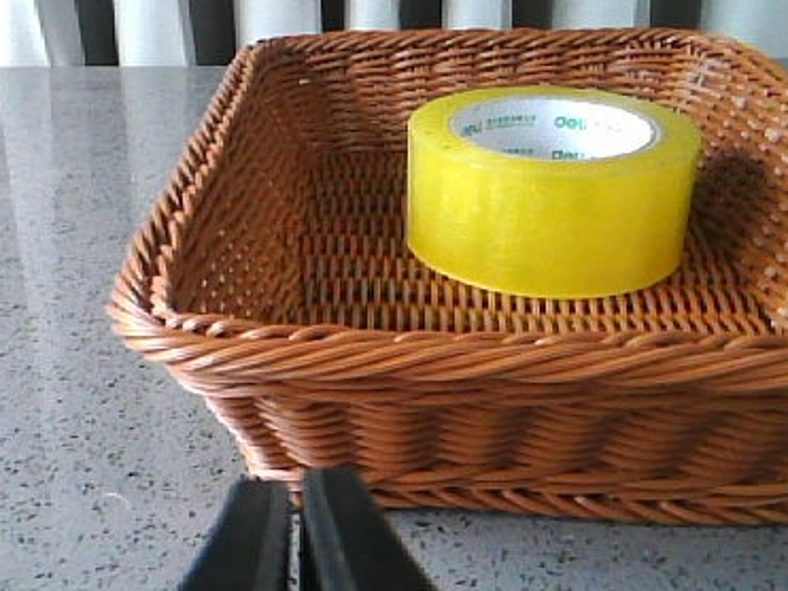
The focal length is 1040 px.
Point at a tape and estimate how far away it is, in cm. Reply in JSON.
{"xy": [544, 190], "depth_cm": 37.5}
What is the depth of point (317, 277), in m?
0.41
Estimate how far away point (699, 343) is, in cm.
24.5
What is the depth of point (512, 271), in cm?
39.2
